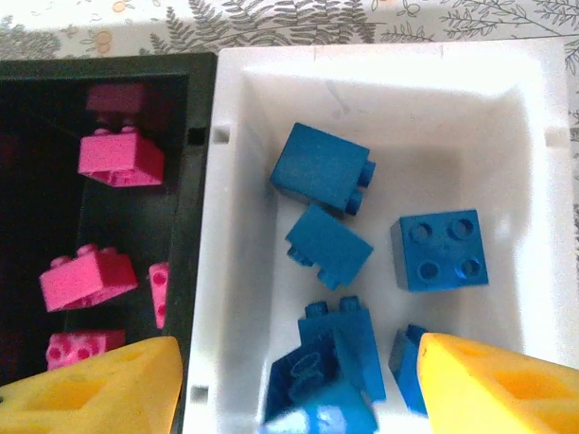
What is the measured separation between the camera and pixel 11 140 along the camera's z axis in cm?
17.7

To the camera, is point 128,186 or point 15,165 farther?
point 128,186

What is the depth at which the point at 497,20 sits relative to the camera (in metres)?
0.203

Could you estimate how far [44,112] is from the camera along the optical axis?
17.7cm

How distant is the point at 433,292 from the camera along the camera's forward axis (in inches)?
7.30

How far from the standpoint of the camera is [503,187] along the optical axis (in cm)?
13.7

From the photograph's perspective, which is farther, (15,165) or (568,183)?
(15,165)

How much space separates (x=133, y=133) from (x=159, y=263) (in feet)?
0.238

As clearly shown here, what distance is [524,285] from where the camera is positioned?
12.1 centimetres

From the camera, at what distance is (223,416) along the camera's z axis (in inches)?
4.95

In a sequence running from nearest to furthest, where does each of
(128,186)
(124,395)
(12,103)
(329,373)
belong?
(124,395)
(329,373)
(12,103)
(128,186)

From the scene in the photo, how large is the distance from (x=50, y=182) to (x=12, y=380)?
10.1 centimetres

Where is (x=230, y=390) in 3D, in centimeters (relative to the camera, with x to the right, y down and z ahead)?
(-2.1, 6.2, 13.2)

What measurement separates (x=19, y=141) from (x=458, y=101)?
0.664ft

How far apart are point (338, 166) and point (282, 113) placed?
0.035 m

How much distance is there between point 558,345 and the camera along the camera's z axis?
0.107m

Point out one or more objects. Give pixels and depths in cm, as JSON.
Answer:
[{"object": "blurred blue brick", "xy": [319, 417], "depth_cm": 12.1}]

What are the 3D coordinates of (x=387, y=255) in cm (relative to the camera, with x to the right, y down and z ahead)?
(5.1, 2.0, 19.2)
